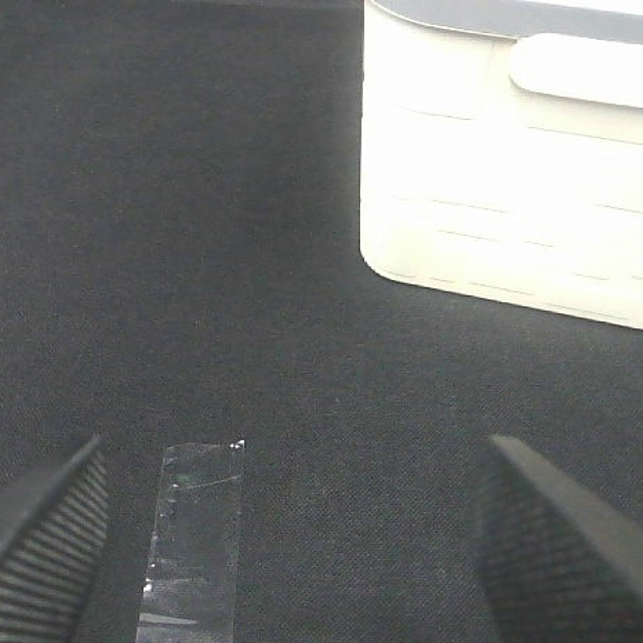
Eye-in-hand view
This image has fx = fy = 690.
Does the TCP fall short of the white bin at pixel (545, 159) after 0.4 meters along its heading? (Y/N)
N.
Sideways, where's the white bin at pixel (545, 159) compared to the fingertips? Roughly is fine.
Right: 13 centimeters.
